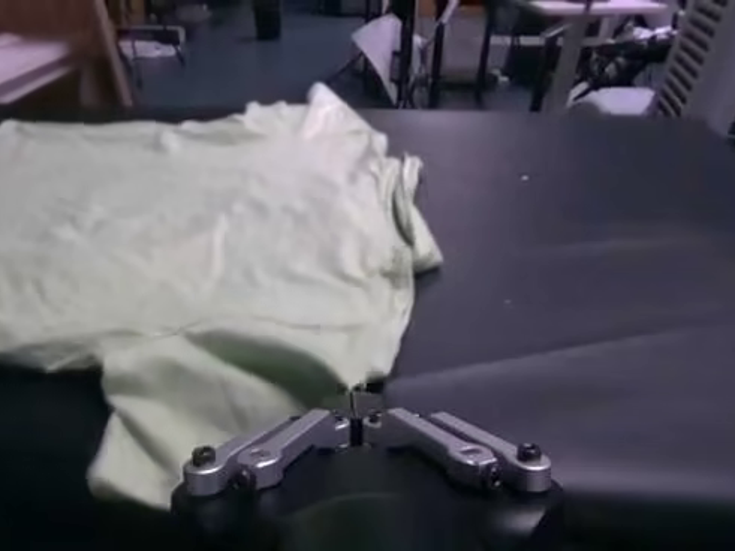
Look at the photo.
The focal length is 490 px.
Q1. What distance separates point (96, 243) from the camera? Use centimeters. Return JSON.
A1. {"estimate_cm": 39.8}

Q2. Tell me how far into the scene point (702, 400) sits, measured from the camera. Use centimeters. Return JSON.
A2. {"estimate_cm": 31.6}

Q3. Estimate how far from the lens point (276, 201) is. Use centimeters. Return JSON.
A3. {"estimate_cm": 46.5}

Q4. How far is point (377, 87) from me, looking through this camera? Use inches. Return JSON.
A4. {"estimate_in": 136.8}

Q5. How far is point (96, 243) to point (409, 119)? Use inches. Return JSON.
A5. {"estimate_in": 17.6}

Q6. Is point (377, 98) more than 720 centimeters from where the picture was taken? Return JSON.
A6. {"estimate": false}

